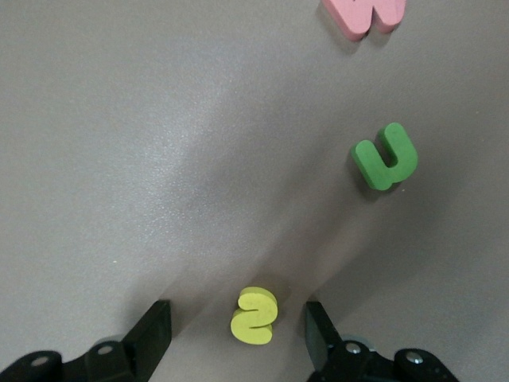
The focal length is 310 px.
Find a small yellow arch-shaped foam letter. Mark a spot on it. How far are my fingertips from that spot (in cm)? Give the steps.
Where the fingertips would meet: at (237, 311), depth ≈ 16.4 cm
Small yellow arch-shaped foam letter: at (250, 325), depth ≈ 14.2 cm
Ahead = object depth − fingertip depth = 14.2 − 16.4 = -2.2 cm
Right of the fingertips ≈ 0.7 cm
Down from the fingertips ≈ -0.2 cm
Straight-line distance = √(ahead² + right² + down²) = √((-2.2)² + 0.7² + (-0.2)²) = 2.3 cm
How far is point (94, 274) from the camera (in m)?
0.15
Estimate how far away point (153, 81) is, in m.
0.14
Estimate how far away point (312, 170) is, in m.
0.14
